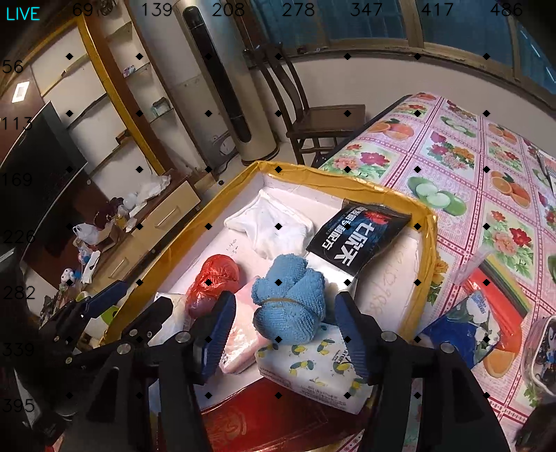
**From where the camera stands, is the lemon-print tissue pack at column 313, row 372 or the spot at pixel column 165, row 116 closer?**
Looks like the lemon-print tissue pack at column 313, row 372.

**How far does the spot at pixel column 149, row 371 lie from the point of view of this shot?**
The camera is 0.060 m from the spot at pixel column 149, row 371.

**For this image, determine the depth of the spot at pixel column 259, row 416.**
About 0.100 m from the camera.

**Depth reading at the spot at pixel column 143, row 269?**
1.463 m or so.

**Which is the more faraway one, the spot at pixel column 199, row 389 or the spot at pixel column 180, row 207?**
The spot at pixel column 180, row 207 is the more distant one.

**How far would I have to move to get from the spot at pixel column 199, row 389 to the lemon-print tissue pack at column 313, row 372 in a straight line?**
That's roughly 0.128 m.

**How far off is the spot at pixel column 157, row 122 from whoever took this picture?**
It's roughly 1.371 m from the lens.

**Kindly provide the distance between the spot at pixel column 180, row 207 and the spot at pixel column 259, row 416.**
About 1.629 m.

